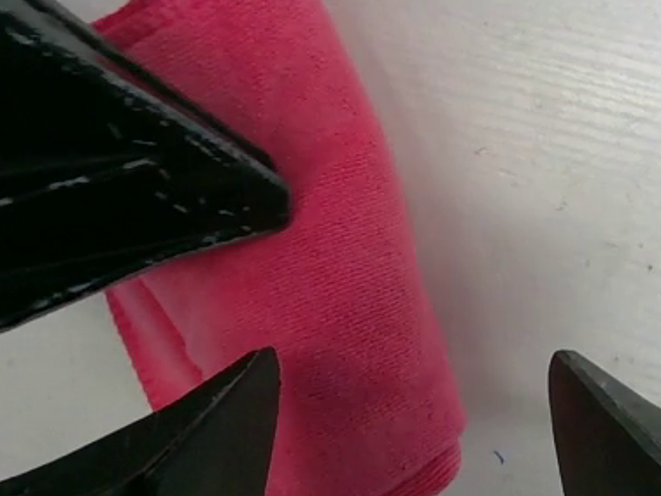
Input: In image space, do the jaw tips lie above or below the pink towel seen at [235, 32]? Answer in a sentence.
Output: In the photo, the jaw tips are below the pink towel seen at [235, 32].
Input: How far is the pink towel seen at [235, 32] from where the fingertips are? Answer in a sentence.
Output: The Euclidean distance from the gripper fingertips to the pink towel is 3.4 in.
